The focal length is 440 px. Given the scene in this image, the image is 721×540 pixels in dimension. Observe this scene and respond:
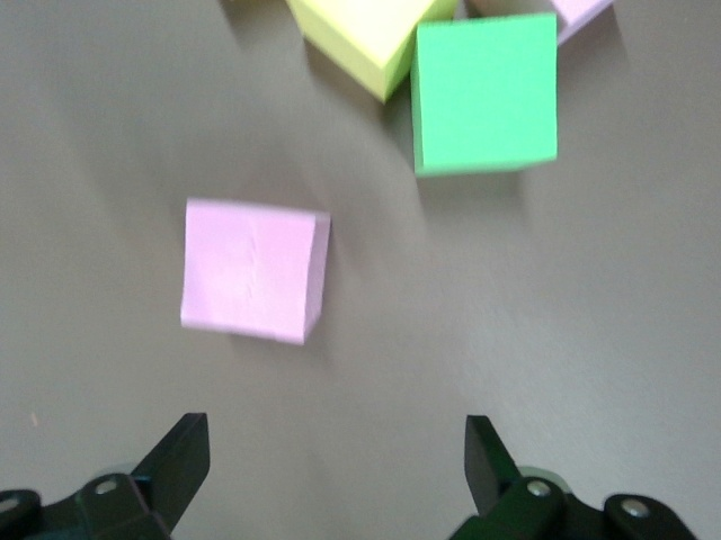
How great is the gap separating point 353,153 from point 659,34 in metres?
0.181

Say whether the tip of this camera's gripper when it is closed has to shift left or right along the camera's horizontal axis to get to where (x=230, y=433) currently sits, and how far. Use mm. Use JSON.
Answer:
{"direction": "left", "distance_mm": 78}

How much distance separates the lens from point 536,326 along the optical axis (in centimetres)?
26.7

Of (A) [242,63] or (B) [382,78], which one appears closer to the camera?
(B) [382,78]

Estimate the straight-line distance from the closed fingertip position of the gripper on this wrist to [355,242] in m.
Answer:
0.130

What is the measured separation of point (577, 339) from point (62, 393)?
1.103 ft

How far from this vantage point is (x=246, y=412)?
0.285 metres

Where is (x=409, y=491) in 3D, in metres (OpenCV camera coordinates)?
(0.030, 0.143, 0.287)

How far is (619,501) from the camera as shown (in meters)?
0.098

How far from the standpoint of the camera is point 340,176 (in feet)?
0.852

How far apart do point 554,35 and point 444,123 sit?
0.059 metres

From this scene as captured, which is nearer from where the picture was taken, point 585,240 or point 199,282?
point 199,282

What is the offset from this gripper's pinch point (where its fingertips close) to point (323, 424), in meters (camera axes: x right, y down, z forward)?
(-0.016, 0.035, 0.119)

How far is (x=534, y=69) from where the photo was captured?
7.42 inches

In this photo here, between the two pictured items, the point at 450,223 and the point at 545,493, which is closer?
the point at 545,493

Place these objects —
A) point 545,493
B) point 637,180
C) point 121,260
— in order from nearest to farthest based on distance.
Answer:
point 545,493 → point 637,180 → point 121,260

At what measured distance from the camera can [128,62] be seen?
25.6 cm

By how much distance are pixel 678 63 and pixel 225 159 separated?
10.36 inches

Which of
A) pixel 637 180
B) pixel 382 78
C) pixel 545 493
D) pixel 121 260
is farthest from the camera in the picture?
pixel 121 260

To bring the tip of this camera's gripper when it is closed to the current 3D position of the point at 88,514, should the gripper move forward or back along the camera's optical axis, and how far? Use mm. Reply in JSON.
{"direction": "back", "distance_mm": 70}

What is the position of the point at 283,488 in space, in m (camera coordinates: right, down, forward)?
(-0.054, 0.144, 0.292)

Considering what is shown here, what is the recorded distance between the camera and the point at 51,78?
10.22 inches

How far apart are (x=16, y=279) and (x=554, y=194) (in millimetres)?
341

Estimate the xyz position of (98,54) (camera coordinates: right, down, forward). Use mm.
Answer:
(-157, -131, 256)

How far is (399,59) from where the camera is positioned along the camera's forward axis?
0.687 ft

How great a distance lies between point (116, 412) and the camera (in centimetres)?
29.0

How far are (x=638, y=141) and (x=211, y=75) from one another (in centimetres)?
25.0
